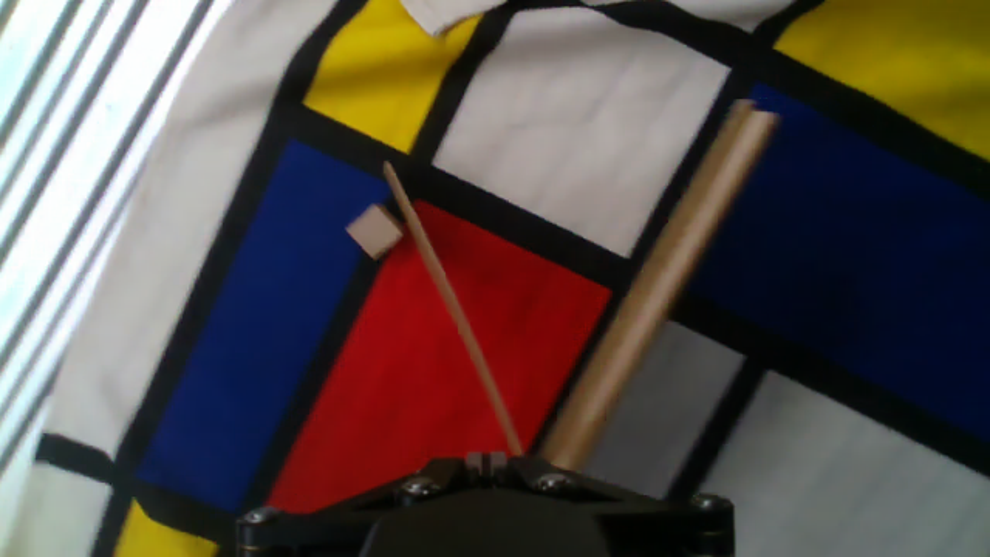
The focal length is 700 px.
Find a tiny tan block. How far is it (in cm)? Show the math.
Pixel: (376, 231)
Edge pixels: (361, 216), (391, 247)
Size in pixels = sqrt((391 - 361)^2 + (247 - 216)^2) = 43 px
True size ≈ 3.1 cm
Distance from the camera = focal length * true size / size in pixels = 700 * 3.1 / 43 = 50.5 cm
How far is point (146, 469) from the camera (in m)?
0.557
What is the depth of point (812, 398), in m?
0.552
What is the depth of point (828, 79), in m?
0.514
